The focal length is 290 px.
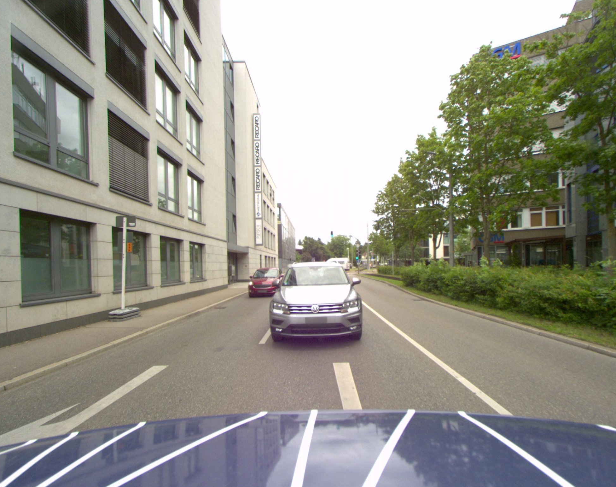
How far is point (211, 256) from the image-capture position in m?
17.0

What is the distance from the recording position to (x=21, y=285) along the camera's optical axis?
20.6ft

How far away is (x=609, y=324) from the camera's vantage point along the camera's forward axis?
540cm

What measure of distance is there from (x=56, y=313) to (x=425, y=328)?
9.00m

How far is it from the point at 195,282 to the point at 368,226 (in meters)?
50.4

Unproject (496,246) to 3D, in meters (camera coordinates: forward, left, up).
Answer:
(26.56, -17.68, -0.34)

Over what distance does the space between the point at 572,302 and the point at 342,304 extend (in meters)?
5.05

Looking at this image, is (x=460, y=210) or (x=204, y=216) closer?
(x=204, y=216)

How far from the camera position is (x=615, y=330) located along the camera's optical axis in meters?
5.17

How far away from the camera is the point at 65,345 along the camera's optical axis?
20.4 ft

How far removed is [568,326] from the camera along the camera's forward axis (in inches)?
238

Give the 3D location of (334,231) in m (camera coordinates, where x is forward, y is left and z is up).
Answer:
(42.98, -3.99, 1.71)

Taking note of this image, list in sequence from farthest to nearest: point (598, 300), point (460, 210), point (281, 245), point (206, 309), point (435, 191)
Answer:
1. point (281, 245)
2. point (435, 191)
3. point (460, 210)
4. point (206, 309)
5. point (598, 300)

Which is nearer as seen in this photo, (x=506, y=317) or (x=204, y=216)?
(x=506, y=317)

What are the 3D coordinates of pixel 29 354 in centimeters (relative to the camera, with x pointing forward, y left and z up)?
(559, 545, -219)

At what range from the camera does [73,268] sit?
8.00 meters

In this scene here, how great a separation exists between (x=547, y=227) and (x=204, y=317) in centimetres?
2914

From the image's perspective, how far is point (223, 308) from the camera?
11.9 m

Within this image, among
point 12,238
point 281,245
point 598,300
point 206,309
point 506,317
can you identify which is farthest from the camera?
point 281,245

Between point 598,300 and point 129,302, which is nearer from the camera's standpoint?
point 598,300

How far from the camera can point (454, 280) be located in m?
11.0

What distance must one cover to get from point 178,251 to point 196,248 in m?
2.42

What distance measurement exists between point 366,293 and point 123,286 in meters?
12.0
